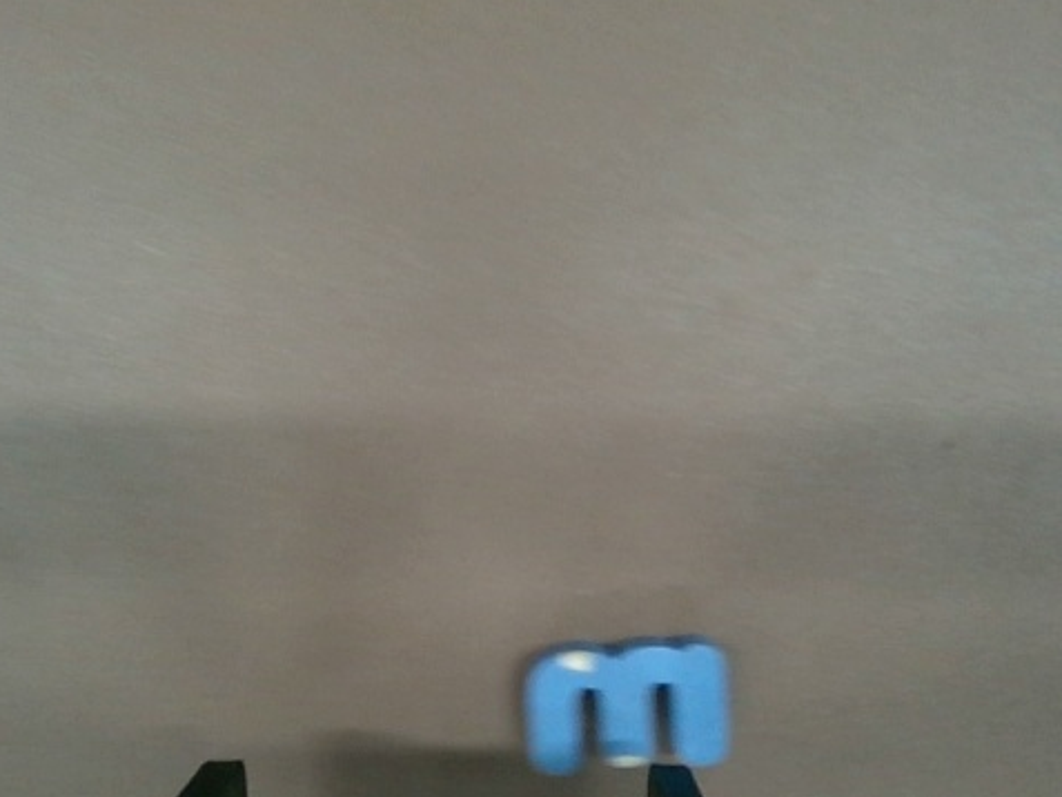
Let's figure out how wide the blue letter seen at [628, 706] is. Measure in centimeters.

I'd say 2.3 cm.

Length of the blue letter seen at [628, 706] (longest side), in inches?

It measures roughly 1.5 in.

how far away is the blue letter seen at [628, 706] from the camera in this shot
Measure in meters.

The depth is 0.160 m.

